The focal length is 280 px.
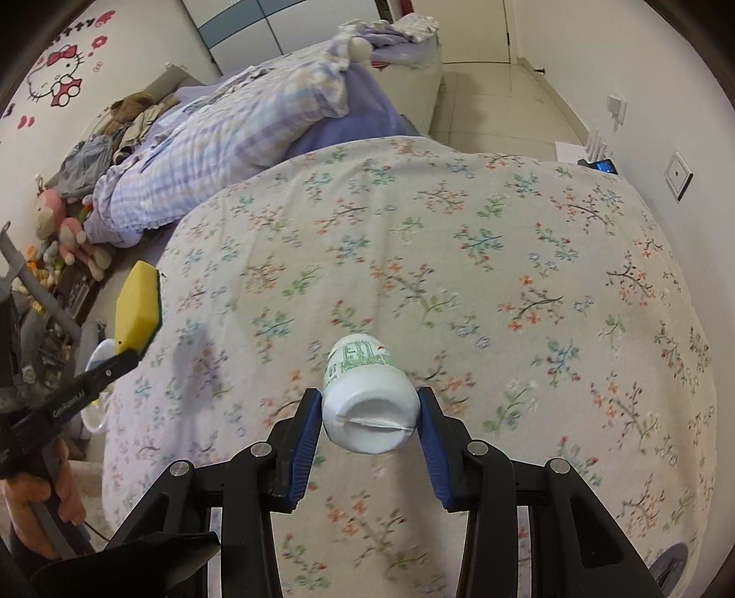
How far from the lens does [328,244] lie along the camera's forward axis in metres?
0.283

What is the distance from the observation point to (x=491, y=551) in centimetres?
4.1

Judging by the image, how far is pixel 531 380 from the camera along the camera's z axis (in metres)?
0.181

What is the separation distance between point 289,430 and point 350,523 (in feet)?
0.434

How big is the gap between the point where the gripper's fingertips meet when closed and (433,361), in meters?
0.091

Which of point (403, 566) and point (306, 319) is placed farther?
point (306, 319)

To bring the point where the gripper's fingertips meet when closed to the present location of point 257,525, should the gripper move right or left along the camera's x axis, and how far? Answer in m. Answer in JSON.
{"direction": "left", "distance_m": 0.027}

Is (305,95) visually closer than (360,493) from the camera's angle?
No

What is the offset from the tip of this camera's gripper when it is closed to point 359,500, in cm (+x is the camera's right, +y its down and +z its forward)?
(-0.8, 8.8, 4.4)

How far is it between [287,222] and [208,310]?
0.463ft

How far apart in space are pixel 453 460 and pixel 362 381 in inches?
1.77

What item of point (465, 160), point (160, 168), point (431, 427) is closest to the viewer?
point (431, 427)

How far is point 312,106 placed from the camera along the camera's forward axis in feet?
0.999

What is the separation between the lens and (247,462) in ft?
0.231

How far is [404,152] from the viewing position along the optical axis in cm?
30.7

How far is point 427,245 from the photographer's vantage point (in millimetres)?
254

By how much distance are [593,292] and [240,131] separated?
535 mm

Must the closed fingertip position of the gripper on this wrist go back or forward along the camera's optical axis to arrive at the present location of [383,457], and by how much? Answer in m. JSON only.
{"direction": "forward", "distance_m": 0.055}

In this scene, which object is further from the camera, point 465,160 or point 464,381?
point 465,160

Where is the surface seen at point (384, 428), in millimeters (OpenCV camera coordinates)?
(6, 40, 105)

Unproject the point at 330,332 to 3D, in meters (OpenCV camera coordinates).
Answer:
(-0.033, 0.007, 0.237)

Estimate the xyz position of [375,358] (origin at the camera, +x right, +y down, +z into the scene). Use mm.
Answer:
(2, 15, 120)

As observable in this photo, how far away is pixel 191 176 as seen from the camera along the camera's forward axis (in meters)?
0.481

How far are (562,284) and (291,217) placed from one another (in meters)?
0.304

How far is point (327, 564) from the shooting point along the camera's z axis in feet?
0.495

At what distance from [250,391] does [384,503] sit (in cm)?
14.6

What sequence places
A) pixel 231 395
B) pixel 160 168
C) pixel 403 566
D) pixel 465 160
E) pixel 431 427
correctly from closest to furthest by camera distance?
pixel 431 427 → pixel 403 566 → pixel 231 395 → pixel 465 160 → pixel 160 168
